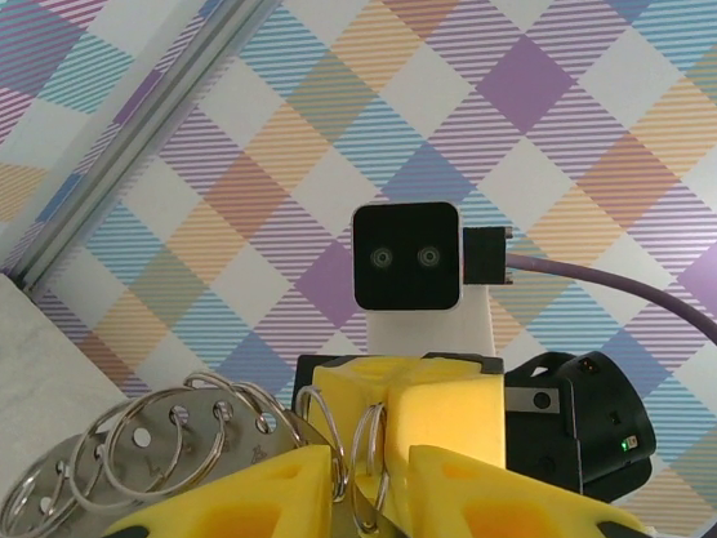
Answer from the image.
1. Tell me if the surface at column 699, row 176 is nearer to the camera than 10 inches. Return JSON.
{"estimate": false}
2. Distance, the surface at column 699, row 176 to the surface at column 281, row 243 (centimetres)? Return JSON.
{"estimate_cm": 53.7}
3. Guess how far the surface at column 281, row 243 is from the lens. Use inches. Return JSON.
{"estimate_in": 27.5}
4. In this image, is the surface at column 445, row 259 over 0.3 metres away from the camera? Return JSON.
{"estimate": false}
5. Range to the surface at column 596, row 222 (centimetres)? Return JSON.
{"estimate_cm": 63.6}
